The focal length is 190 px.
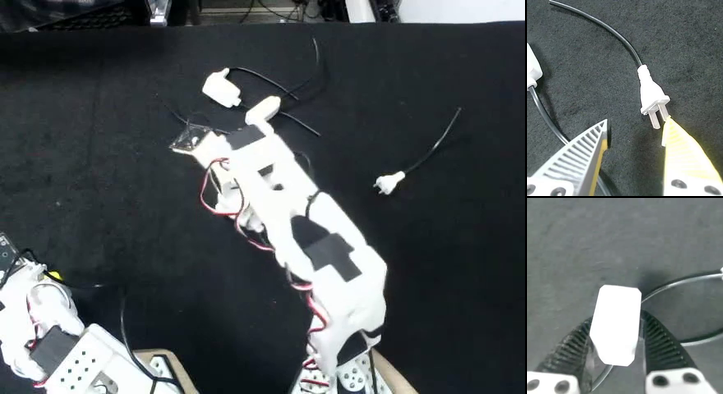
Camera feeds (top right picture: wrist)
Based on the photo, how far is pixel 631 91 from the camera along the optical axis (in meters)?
0.162

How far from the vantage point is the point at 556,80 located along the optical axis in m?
0.176

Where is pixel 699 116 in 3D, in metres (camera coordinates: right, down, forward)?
(0.058, 0.014, 0.148)

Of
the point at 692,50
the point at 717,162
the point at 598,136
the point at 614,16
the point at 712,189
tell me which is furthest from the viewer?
the point at 614,16

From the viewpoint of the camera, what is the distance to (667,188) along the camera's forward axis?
0.074 m

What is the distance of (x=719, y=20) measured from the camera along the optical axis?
166 millimetres

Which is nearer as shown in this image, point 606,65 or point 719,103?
point 719,103

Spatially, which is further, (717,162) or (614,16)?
(614,16)

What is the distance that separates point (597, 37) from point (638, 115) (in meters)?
0.087

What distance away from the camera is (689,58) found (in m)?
0.161

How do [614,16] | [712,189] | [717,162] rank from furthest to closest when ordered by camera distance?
[614,16]
[717,162]
[712,189]

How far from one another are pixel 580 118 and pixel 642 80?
6.2cm

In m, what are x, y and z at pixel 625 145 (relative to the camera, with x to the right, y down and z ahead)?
(0.000, 0.039, 0.150)

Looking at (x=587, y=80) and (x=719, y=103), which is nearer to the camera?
(x=719, y=103)

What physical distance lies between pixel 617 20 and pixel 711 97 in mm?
112

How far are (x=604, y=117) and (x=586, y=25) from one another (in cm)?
9.8

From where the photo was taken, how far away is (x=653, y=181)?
141 mm

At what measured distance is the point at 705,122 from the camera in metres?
0.146

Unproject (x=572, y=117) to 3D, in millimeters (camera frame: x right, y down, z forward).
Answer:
(-47, 17, 164)

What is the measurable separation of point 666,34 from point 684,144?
0.107 m

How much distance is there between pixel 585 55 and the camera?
0.585ft

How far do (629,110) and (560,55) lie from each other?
0.090m

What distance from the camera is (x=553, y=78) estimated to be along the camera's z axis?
0.177m
